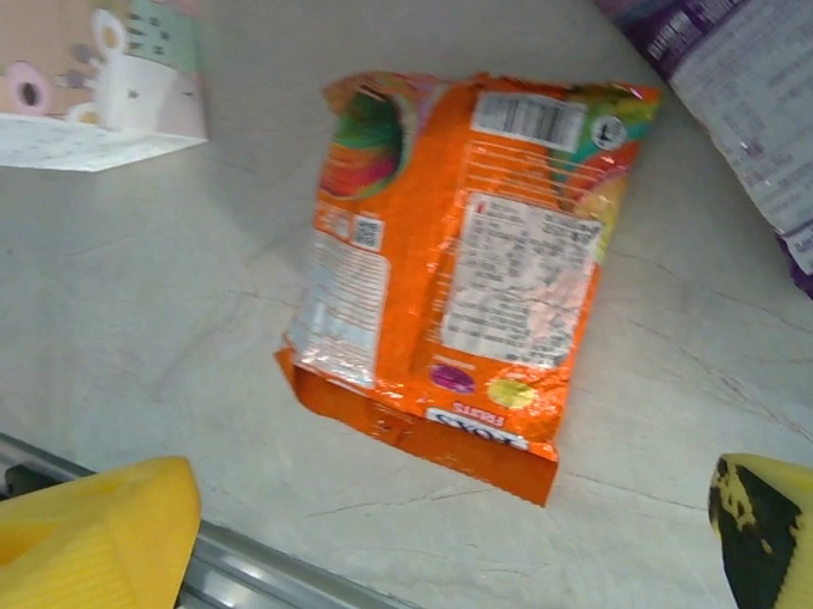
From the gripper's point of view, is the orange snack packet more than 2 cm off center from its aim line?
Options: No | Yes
No
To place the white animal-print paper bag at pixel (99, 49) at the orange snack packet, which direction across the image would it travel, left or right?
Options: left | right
right
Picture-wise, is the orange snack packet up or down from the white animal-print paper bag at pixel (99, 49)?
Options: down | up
down
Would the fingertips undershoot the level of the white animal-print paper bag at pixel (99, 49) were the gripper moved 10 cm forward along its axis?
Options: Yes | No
Yes
